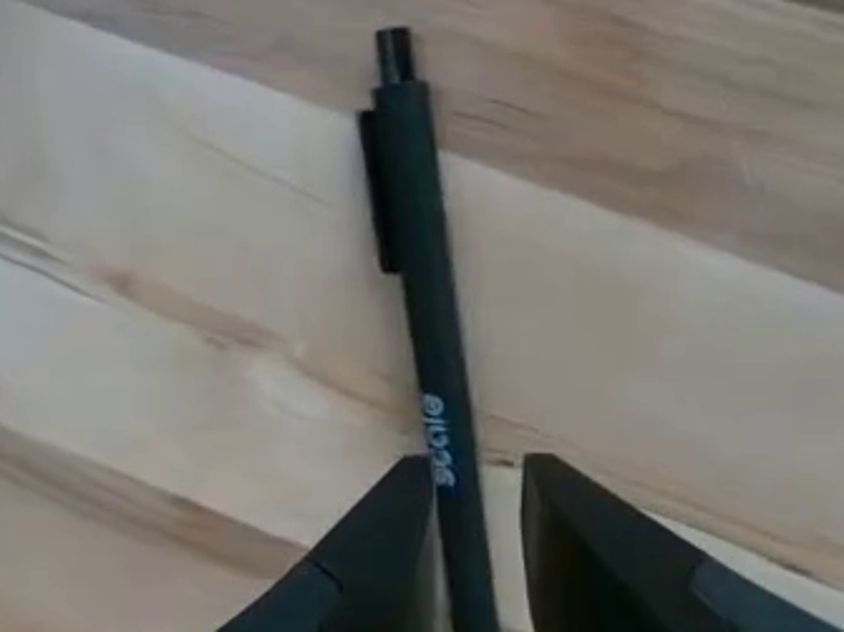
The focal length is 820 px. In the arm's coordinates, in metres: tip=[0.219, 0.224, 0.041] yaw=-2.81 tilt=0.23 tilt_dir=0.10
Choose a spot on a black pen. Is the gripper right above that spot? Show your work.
Black pen: at (432, 373)
Spot straight below the gripper: (526, 361)
Offset right in the picture ~ -0.017 m
Offset up in the picture ~ 0.000 m
Picture right, in the arm's axes = (cos(yaw), sin(yaw)) = (cos(-2.81), sin(-2.81)) = (-0.946, -0.326)
Picture up, in the arm's axes = (-sin(yaw), cos(yaw)) = (0.326, -0.946)
Move = offset right * picture right + offset up * picture up = -0.017 * (-0.946, -0.326) + 0.000 * (0.326, -0.946) = (0.016, 0.006) m
Goal = tip + move = (0.219, 0.224) + (0.016, 0.006) = (0.235, 0.230) m
Length of the move = sqrt(0.016**2 + 0.006**2) = 0.017 m
Lined up (within 0.02 m)? 0.017 < 0.02, so yes
